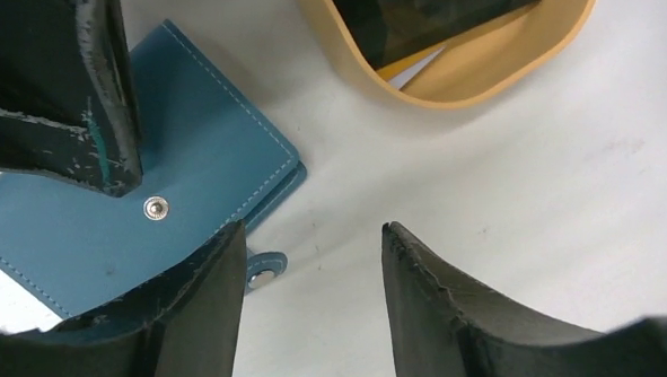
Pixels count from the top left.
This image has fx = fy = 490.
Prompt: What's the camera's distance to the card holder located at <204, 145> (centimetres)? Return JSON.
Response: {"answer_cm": 17.6}

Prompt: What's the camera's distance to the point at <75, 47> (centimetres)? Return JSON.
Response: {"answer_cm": 10.7}

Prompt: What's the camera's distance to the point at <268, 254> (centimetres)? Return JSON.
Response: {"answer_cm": 20.4}

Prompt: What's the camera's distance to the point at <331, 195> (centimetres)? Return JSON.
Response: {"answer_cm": 20.8}

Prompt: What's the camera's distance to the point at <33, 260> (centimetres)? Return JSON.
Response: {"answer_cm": 16.9}

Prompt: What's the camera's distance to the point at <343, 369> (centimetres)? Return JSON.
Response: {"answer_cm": 22.3}

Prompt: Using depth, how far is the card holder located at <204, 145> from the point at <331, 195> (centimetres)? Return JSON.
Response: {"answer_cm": 5.9}

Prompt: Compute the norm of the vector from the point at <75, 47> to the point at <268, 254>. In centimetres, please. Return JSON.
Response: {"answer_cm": 11.8}

